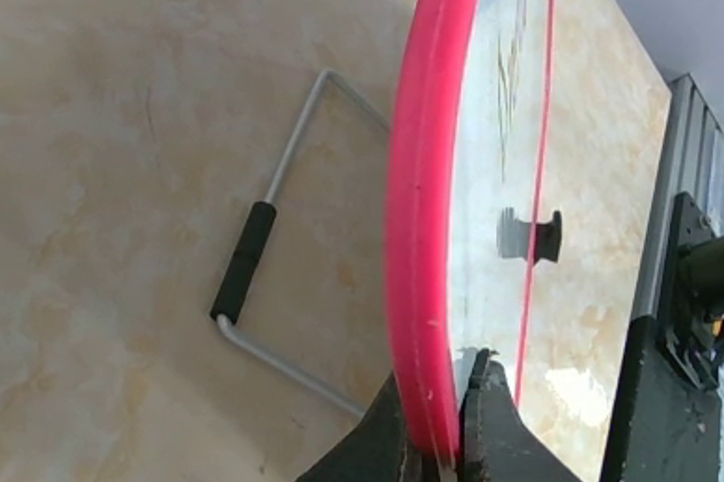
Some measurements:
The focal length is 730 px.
Measure how far the black grip @ [250, 247] is from the gripper's fingertips. [mm] A rough figure will do. Reply in plain English.

150 mm from the fingertips.

